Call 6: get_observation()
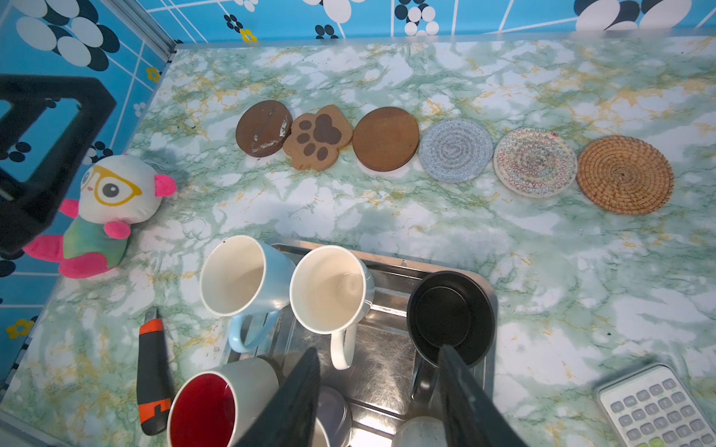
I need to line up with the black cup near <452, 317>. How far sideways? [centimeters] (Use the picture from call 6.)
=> right: 9.9 cm
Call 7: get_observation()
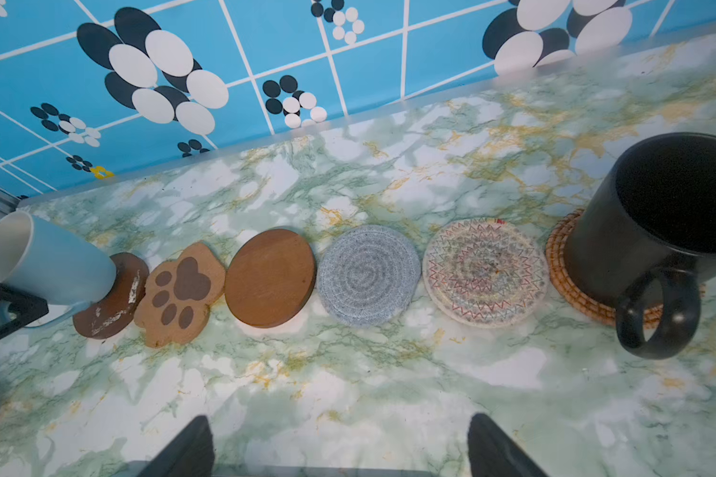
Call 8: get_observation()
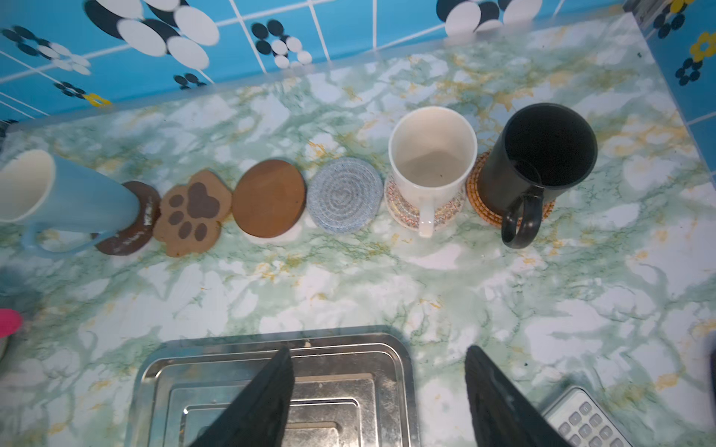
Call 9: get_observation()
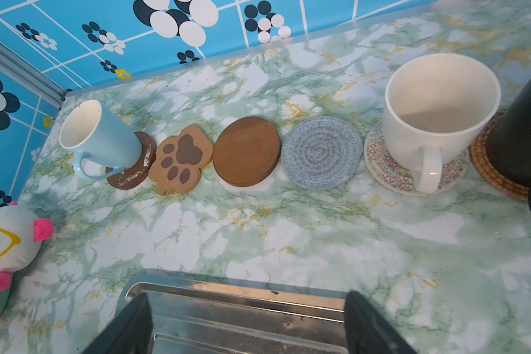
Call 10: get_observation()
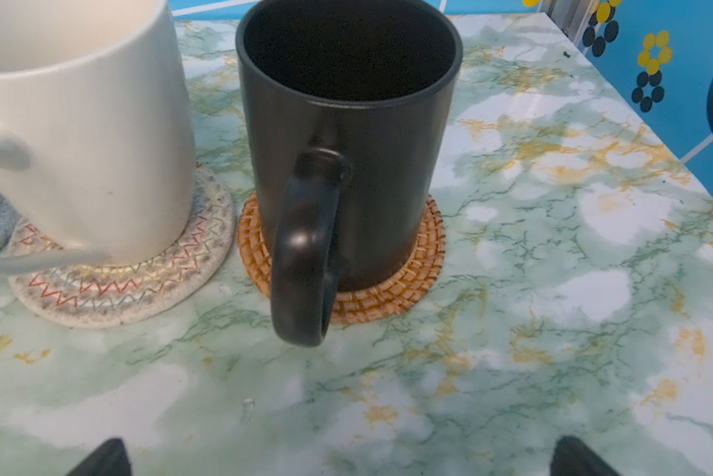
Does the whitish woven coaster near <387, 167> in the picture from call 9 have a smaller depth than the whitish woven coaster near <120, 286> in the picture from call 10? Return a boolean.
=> false
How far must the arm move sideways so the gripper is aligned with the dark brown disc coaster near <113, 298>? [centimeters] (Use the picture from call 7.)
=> left: 28.7 cm
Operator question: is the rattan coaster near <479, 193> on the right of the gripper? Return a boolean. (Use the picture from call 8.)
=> true
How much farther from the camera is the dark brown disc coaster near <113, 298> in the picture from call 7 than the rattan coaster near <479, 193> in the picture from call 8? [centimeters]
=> 9.3 cm
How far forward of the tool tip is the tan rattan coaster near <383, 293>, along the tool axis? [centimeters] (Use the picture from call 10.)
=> about 10.3 cm
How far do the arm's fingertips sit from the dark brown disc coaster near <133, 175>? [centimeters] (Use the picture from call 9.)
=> about 41.7 cm
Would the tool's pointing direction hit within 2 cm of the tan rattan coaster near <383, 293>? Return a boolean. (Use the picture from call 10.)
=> false
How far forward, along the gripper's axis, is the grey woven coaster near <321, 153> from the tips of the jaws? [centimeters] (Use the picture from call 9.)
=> about 25.6 cm
